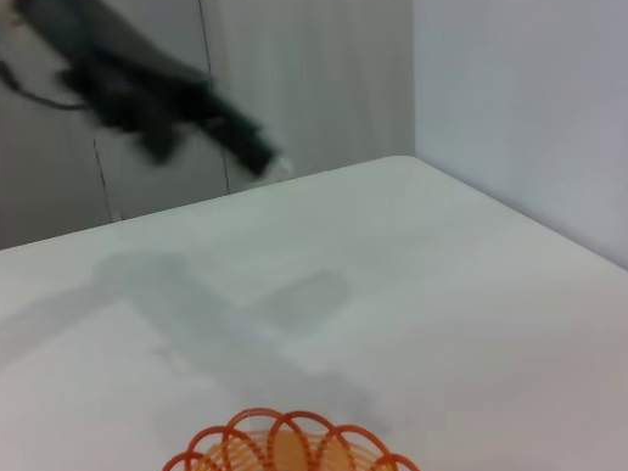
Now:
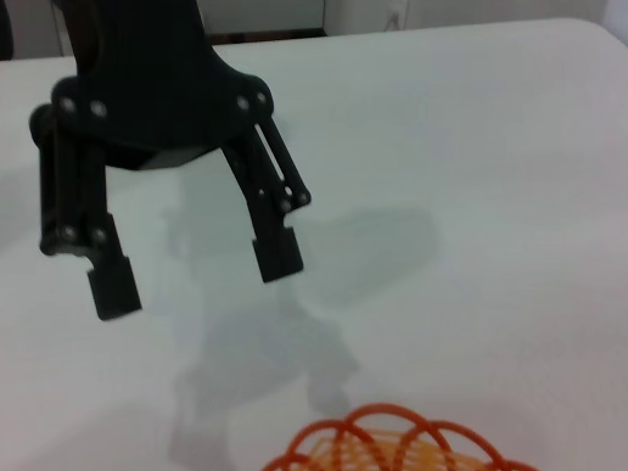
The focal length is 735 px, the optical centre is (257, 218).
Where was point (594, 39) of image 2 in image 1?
[414, 167]
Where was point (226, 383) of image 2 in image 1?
[152, 450]
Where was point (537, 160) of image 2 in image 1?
[376, 256]
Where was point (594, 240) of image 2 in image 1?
[421, 302]
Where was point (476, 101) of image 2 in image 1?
[328, 224]
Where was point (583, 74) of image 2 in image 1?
[407, 193]
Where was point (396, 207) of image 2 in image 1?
[273, 307]
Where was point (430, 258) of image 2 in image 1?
[301, 336]
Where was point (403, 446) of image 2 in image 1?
[272, 439]
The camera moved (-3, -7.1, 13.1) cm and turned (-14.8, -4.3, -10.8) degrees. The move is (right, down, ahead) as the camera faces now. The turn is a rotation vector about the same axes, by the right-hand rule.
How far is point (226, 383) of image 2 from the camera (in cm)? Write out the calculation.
Same point in image 1: (152, 450)
Lens distortion: small
Corrected for the turn = (152, 450) rotated by (14.8, 4.3, 10.8) degrees = (189, 236)
Shift in y = 236 - 383 = -147 px
Pixels from centre = 236 - 218 = 18 px
Depth = (focal length * move down - pixels from centre * move ahead) / shift = (735 * (-7.1) - 18 * 13.1) / (-147) = (-5218.5 - 235.8) / (-147) = -5454.3 / (-147) = 37.1 cm
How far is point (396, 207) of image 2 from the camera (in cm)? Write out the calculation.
Same point in image 1: (273, 307)
Lens distortion: small
Corrected for the turn = (273, 307) rotated by (14.8, 4.3, 10.8) degrees = (329, 124)
Shift in y = 124 - 207 = -83 px
Pixels from centre = 124 - 218 = -94 px
Depth = (focal length * move down - pixels from centre * move ahead) / shift = (735 * (-7.1) - (-94) * 13.1) / (-83) = (-5218.5 - (-1231.4)) / (-83) = -3987.1 / (-83) = 48.0 cm
